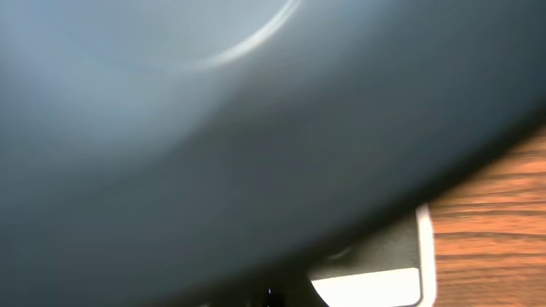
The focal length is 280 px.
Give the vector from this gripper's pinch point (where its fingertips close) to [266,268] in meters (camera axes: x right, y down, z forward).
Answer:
(-0.002, 0.017, 0.027)

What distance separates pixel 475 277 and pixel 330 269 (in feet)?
0.21

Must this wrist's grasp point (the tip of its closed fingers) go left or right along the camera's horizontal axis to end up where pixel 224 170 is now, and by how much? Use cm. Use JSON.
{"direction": "left", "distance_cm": 2.2}

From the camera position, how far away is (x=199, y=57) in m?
0.13

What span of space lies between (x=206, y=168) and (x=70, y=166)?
0.225 feet

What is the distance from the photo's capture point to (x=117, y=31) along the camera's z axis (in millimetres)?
129

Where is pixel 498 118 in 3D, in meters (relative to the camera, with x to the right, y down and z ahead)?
(0.100, -0.016, 0.123)

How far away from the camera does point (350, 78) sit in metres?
0.12

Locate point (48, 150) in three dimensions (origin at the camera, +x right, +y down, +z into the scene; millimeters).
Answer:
(-111, -2, 135)

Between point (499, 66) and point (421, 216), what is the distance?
0.08 meters

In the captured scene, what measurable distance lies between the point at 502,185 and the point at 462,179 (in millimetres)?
15

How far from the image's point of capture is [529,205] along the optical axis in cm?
11.4

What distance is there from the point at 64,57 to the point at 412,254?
6.93 inches

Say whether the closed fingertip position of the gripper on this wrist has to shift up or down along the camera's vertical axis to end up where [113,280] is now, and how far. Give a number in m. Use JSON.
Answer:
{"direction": "down", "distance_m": 0.028}

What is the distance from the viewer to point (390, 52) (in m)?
0.12

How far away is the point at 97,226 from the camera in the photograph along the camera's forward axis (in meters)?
0.13

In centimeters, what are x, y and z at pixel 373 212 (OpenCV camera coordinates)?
(4.3, 2.6, 12.1)

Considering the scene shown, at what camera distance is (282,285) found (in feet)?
0.21

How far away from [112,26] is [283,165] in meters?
0.10

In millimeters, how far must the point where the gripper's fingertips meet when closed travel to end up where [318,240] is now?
32

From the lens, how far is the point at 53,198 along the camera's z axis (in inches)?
5.31

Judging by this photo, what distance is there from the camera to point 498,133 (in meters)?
0.12
